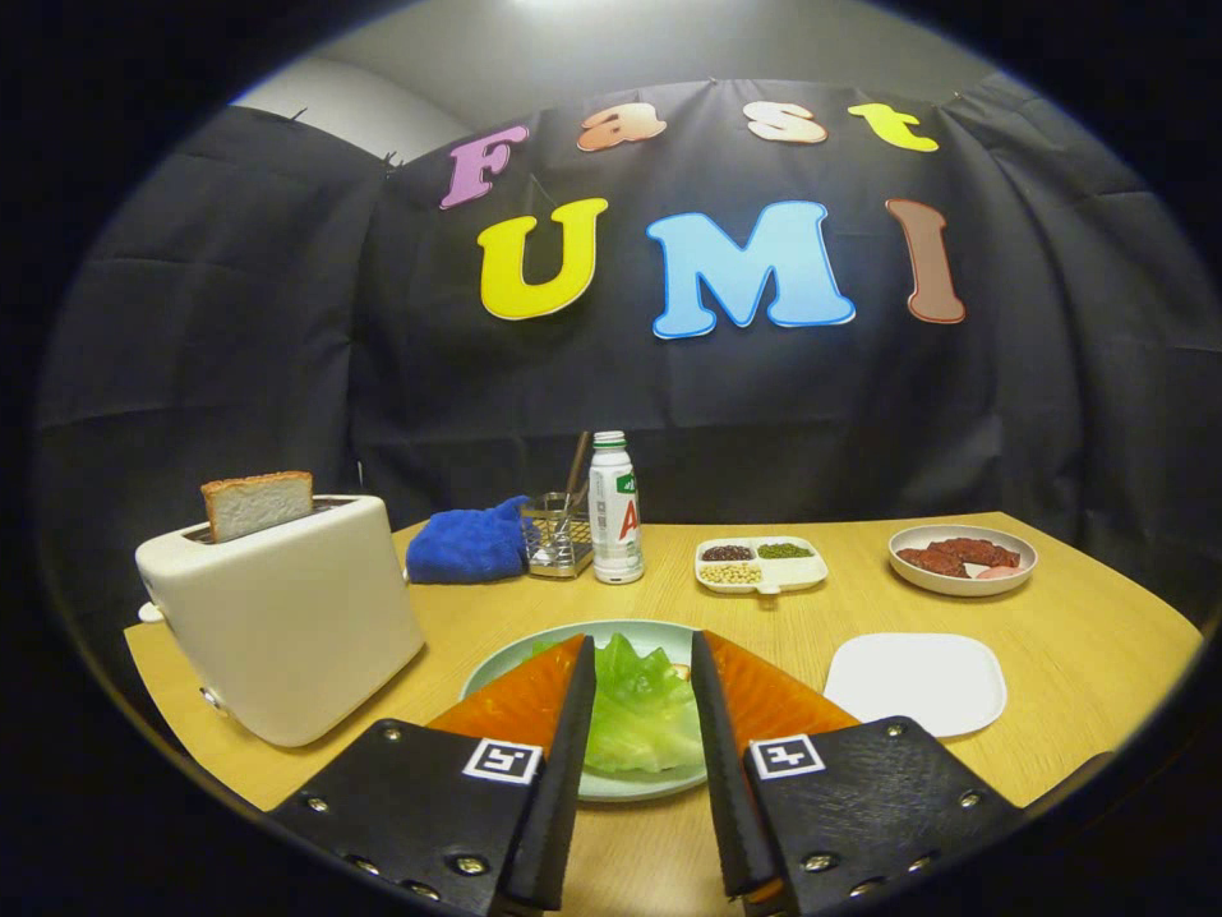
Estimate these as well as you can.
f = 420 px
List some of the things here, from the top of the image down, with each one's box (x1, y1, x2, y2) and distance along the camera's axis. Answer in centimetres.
- blue letter M: [646, 201, 854, 338], 61.2 cm
- white bottle: [587, 430, 644, 584], 47.7 cm
- metal utensil holder: [521, 492, 592, 579], 50.9 cm
- blue cloth: [405, 496, 527, 584], 48.4 cm
- round bowl: [889, 525, 1038, 596], 51.0 cm
- white divided dish: [695, 536, 829, 595], 45.9 cm
- red meat: [927, 538, 1019, 567], 40.8 cm
- light green plate: [461, 619, 706, 802], 32.8 cm
- white divided dish: [824, 632, 1007, 738], 21.7 cm
- green lettuce: [585, 633, 702, 773], 21.3 cm

